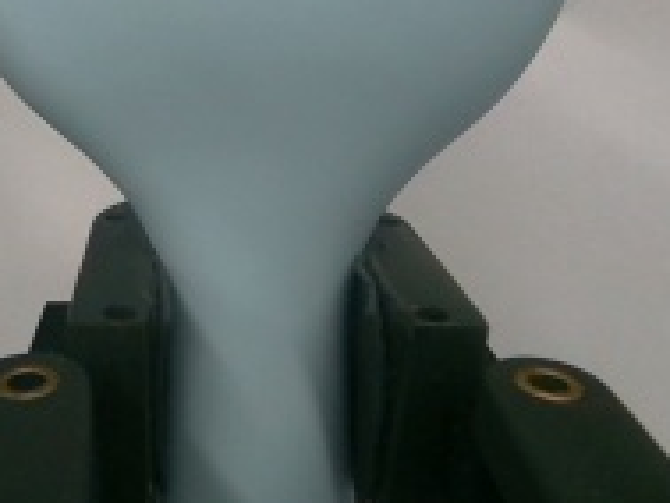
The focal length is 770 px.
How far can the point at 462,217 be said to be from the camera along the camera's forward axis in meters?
0.223

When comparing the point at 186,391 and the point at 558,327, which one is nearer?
the point at 186,391

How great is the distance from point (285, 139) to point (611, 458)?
0.042 m

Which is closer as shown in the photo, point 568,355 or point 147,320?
point 147,320

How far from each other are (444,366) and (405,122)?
0.026 meters

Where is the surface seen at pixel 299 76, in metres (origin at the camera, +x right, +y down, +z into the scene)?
(-0.004, -0.018, 0.079)

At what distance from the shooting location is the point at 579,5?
274 millimetres

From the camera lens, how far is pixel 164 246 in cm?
8.7

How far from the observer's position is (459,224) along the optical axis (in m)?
0.222

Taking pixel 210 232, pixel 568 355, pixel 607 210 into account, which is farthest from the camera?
pixel 607 210

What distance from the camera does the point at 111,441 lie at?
0.248 ft

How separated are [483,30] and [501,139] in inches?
6.30

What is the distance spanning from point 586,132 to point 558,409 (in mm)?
183

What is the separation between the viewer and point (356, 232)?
0.089 metres

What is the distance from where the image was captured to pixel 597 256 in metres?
0.217

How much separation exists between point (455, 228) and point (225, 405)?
14.4 centimetres

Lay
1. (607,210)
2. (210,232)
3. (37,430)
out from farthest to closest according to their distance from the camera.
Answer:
(607,210)
(210,232)
(37,430)

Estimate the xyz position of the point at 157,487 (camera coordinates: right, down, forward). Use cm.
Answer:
(-2.1, 2.8, 8.9)

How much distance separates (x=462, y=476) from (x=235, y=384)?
0.082ft

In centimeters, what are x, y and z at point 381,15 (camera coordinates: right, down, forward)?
(0.4, -2.3, 7.8)

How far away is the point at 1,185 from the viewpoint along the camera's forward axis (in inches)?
8.83

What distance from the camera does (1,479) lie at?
0.055 m

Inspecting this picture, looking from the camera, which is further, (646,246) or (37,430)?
(646,246)
